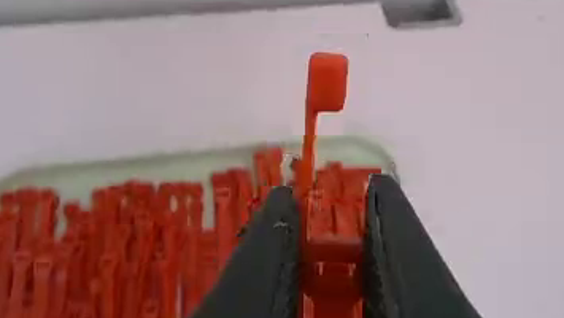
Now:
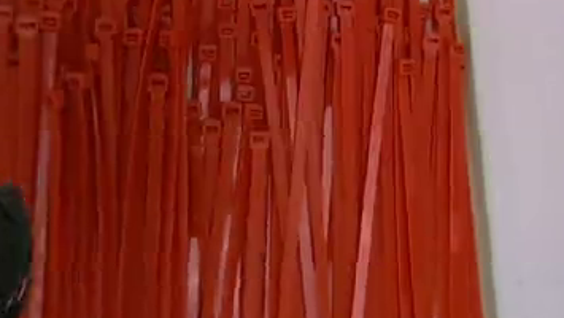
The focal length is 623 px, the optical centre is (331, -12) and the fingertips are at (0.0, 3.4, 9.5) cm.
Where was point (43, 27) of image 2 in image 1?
[55, 269]
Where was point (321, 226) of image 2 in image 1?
out of view
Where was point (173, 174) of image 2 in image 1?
out of view
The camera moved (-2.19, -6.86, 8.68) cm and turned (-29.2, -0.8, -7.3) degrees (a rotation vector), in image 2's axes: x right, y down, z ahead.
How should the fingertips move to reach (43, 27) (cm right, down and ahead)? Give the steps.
In image 1: (55, 269)
Lens distortion: small
With the camera's turn undone = (55, 269) rotated by (29.2, 0.8, 7.3) degrees = (74, -99)
Disparity in y = -99 - 27 = -126 px
Pixels from centre = -99 - (-12) = -87 px
Depth = (focal length * move down - pixels from centre * move ahead) / disparity = (623 * (-6.86) - (-87) * 8.68) / (-126) = (-4273.78 - (-755.16)) / (-126) = -3518.62 / (-126) = 27.9 cm
Right of the camera = (x - centre x) * depth / focal length = (43 - 331) * 27.9 / 623 = -12.9 cm
Down from the camera = (y - centre y) * depth / focal length = (27 - (-12)) * 27.9 / 623 = 1.7 cm
From the fingertips = (right, down, depth) - fingertips = (-12.9, 1.7, 27.9) - (0.0, 3.4, 9.5) = (-12.9, -1.7, 18.4) cm
Between the fingers? no
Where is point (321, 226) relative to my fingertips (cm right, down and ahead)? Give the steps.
In image 1: out of view, so can't triangulate
Depth: about 29.5 cm
Right of the camera = (x - centre x) * depth / focal length = (321 - 331) * 29.5 / 623 = -0.5 cm
Down from the camera = (y - centre y) * depth / focal length = (226 - (-12)) * 29.5 / 623 = 11.3 cm
From the fingertips = (right, down, depth) - fingertips = (-0.5, 11.3, 29.5) - (0.0, 3.4, 9.5) = (-0.5, 7.9, 20.0) cm
Between the fingers? no
